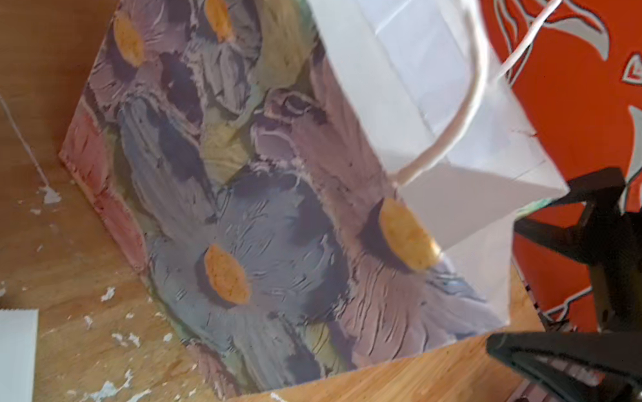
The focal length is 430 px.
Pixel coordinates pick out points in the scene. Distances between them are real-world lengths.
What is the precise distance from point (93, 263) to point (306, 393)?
192 mm

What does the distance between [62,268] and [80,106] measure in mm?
104

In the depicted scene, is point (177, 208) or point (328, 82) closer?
point (328, 82)

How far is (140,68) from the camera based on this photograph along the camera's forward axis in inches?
9.38

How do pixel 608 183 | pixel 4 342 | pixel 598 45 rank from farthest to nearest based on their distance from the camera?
pixel 598 45
pixel 4 342
pixel 608 183

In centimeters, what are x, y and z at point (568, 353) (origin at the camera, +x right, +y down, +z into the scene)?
(11.7, 6.7, 18.7)

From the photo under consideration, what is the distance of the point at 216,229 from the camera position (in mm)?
243

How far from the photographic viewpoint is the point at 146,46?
0.750 feet

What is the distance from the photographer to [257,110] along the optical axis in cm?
18.4

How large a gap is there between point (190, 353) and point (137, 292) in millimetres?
57

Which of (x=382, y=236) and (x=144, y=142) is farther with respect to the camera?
(x=144, y=142)

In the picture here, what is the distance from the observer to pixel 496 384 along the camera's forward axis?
51.5 cm

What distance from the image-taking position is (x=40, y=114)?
36.0 centimetres

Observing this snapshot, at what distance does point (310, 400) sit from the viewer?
1.248 feet

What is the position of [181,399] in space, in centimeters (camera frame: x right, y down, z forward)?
(-9.7, 13.4, 33.0)

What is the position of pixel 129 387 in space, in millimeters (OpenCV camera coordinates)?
(-127, 119, 317)

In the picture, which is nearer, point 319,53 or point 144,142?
point 319,53

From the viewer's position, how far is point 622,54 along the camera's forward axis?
551mm

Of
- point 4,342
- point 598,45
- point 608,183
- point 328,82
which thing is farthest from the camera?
point 598,45

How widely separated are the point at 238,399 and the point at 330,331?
0.602 ft

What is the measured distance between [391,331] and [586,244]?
0.169 metres

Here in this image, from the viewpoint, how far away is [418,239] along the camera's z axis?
14.2cm

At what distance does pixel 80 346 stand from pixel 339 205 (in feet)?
0.773
